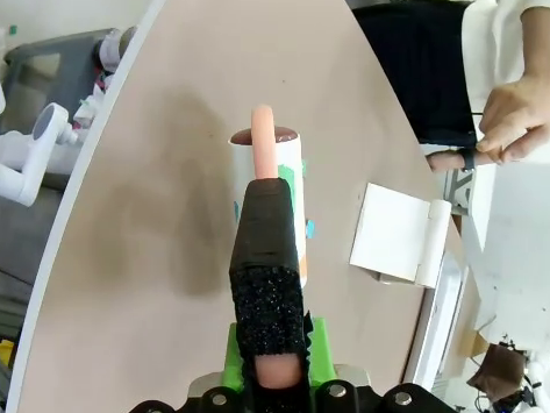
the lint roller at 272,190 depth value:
159 mm
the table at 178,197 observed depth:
261 mm
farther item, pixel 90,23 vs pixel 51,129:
pixel 90,23
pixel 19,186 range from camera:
300 mm
